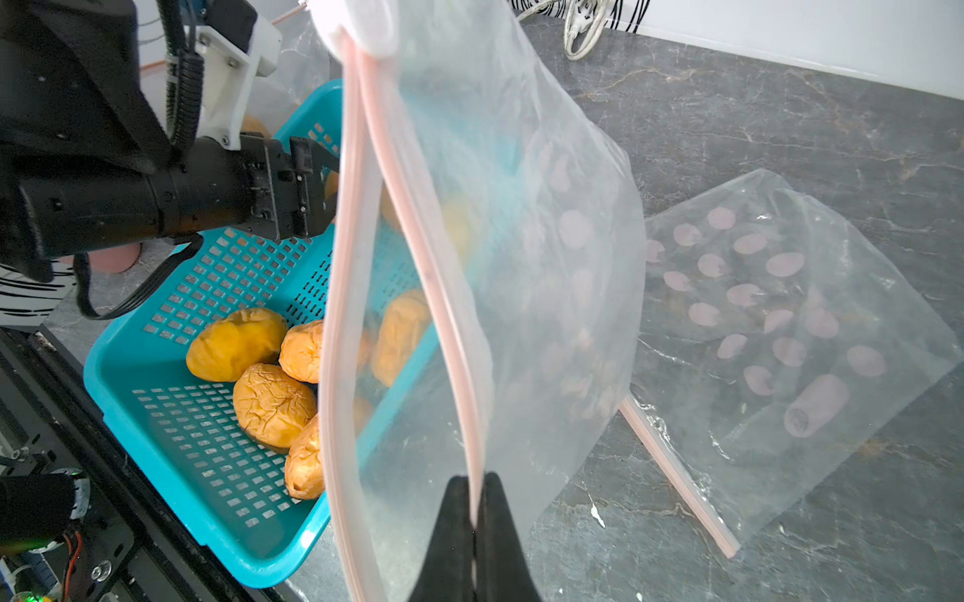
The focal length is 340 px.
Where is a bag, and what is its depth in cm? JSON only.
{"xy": [791, 339], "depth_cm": 29.4}
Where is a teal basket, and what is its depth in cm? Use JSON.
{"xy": [216, 475], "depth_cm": 25.4}
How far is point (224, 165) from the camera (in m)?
0.22
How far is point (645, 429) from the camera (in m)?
0.29
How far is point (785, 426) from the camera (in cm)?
27.3
